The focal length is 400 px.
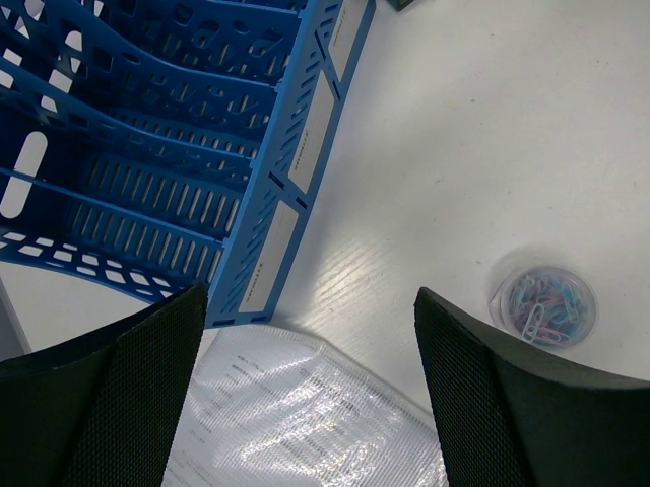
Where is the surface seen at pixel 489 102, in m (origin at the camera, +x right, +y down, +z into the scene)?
(0.144, -0.125, 0.344)

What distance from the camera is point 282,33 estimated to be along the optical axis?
28.1 cm

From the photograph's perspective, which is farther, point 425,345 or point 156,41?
point 156,41

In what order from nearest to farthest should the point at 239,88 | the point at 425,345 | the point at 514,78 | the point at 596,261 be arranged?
the point at 425,345 → the point at 239,88 → the point at 596,261 → the point at 514,78

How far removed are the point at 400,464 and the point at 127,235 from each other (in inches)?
12.89

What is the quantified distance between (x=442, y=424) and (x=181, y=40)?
1.166 feet

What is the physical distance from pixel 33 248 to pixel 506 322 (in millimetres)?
358

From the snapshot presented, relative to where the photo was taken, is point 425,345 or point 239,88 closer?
point 425,345

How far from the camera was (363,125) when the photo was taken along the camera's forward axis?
36.6 cm

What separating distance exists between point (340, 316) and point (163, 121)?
26.7cm

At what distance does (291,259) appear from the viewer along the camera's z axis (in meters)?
0.358

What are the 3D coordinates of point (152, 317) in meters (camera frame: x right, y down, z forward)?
(-0.047, 0.019, 0.108)

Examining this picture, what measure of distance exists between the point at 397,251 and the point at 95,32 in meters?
0.270

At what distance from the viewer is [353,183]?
0.361 m

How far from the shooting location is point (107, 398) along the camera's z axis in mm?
84

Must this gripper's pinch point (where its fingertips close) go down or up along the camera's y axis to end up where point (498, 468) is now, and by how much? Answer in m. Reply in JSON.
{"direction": "down", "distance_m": 0.026}

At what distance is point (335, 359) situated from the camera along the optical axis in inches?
13.30

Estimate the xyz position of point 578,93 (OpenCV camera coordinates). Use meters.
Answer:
(0.214, -0.128, 0.329)

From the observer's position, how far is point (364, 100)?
0.369m

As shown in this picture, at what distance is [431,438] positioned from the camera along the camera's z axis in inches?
12.27

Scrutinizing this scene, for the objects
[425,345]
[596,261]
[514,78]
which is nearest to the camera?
[425,345]

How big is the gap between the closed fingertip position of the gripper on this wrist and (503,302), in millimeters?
187

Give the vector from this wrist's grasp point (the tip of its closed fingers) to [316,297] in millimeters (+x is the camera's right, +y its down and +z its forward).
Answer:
(0, 28, 204)

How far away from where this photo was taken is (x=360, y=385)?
33.1 centimetres

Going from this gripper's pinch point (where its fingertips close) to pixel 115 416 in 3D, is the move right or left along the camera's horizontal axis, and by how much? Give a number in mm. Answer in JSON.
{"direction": "left", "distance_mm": 40}

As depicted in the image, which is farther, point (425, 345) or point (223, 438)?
point (223, 438)

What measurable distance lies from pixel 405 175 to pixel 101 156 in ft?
1.033
